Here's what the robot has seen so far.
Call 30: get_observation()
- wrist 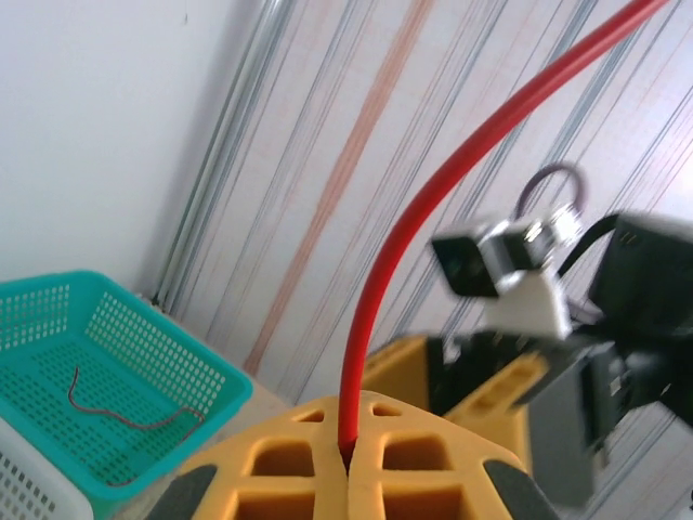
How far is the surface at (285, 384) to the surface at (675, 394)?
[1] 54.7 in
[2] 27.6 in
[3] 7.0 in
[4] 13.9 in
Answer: 2
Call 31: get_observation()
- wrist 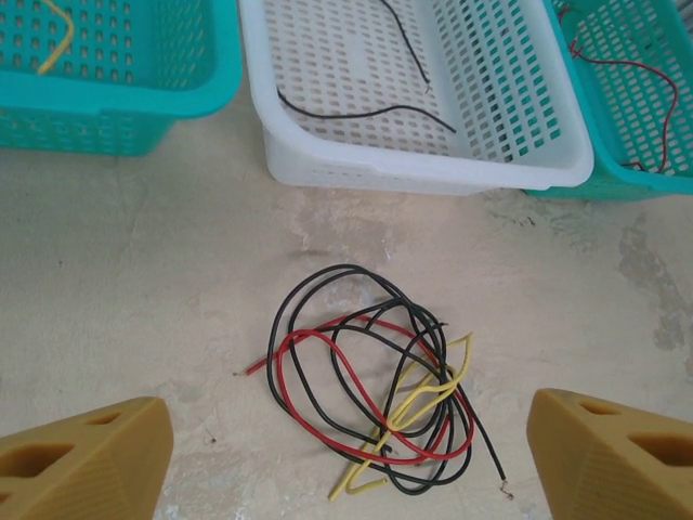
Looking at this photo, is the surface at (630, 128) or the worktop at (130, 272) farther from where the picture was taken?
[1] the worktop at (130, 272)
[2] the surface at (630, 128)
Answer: 2
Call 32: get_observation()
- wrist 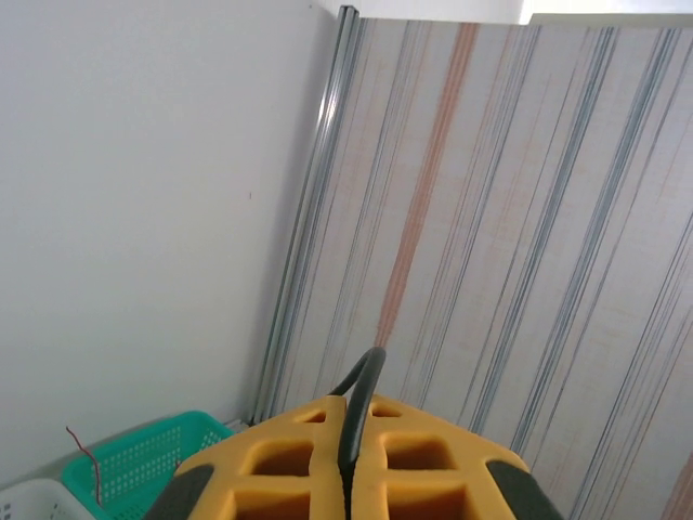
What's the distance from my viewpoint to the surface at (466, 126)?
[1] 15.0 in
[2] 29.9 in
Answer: 2
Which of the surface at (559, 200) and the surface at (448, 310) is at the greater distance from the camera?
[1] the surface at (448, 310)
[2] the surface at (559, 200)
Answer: 1
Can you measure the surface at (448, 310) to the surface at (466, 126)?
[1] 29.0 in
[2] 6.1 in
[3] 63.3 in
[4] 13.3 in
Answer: 4
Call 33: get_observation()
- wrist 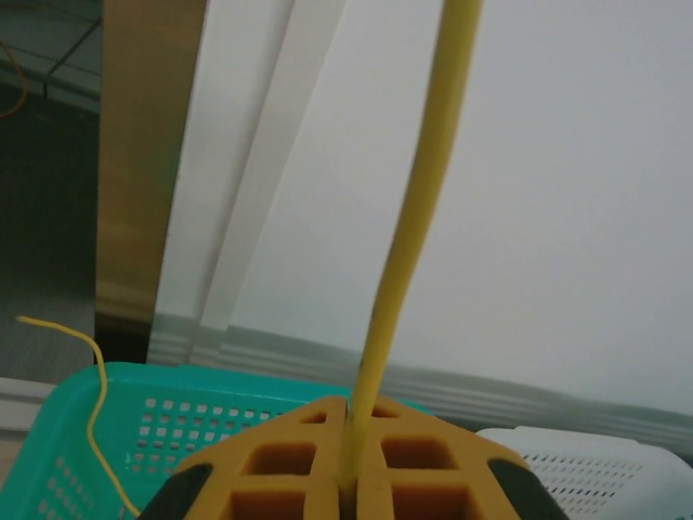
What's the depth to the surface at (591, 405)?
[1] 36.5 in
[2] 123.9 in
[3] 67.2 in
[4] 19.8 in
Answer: 4
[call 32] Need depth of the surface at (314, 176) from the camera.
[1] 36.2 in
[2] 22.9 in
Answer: 1
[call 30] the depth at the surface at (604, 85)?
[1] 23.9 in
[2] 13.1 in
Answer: 1
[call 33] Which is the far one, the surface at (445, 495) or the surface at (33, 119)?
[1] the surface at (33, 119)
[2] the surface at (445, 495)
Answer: 1
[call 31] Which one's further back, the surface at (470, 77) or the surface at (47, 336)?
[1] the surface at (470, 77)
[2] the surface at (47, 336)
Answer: 1
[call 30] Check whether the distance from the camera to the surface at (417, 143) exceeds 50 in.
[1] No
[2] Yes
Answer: 1
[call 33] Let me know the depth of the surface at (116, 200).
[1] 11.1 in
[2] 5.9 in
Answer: 1
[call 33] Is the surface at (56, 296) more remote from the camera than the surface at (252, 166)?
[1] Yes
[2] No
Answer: 1
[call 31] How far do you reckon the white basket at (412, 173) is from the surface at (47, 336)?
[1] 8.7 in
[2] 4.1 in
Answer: 1
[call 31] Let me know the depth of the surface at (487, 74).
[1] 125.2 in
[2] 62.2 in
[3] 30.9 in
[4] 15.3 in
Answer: 4
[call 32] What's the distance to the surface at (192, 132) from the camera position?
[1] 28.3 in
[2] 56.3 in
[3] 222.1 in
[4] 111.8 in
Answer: 1
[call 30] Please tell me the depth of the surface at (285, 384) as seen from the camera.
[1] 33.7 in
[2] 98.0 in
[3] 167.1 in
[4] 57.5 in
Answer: 1
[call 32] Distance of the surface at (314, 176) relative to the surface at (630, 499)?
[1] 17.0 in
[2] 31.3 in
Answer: 2
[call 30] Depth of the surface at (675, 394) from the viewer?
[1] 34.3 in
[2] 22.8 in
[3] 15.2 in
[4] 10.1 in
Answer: 4
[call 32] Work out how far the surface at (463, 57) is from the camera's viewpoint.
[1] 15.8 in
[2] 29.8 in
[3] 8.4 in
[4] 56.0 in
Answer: 2
